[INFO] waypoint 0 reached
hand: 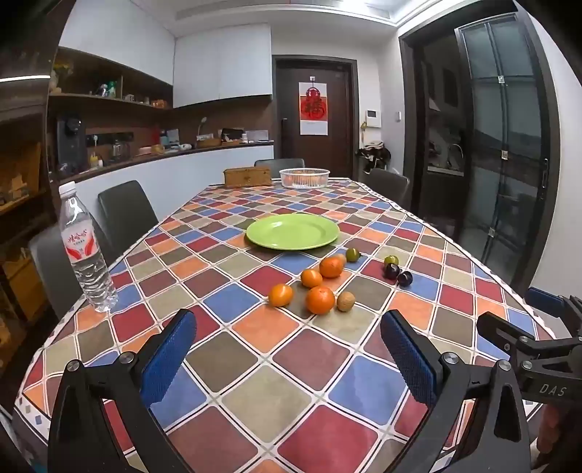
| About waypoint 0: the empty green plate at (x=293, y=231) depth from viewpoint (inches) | 21.9 |
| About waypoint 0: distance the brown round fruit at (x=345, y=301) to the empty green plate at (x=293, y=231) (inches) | 11.6 |
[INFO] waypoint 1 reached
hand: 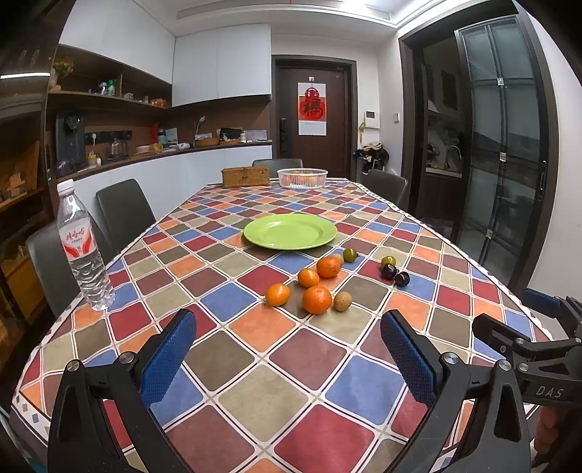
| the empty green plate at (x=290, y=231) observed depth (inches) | 21.9 |
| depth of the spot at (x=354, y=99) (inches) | 81.4 |
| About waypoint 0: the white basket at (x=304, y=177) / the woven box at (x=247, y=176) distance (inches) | 12.2 |
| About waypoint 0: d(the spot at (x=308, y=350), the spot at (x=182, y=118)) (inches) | 103.9 |
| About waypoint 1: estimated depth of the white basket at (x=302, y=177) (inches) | 40.5 |
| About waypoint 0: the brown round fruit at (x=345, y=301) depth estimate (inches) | 11.5 |
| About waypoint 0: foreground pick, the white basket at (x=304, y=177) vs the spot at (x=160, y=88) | white basket at (x=304, y=177) |
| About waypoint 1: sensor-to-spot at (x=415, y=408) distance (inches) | 6.1 |
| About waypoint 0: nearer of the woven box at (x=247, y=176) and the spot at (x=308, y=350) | spot at (x=308, y=350) |
